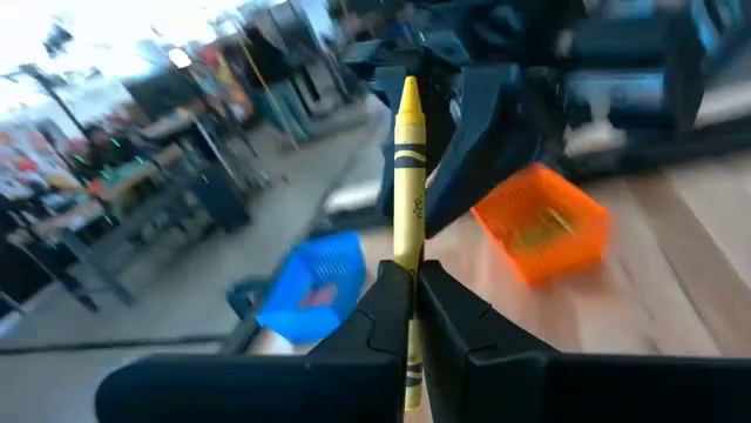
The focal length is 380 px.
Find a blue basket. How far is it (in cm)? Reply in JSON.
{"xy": [324, 263], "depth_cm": 58.4}
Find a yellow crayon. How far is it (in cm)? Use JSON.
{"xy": [411, 118], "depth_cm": 10.1}
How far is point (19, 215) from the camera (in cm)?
301.8
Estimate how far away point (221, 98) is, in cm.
459.0
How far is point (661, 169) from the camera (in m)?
0.482
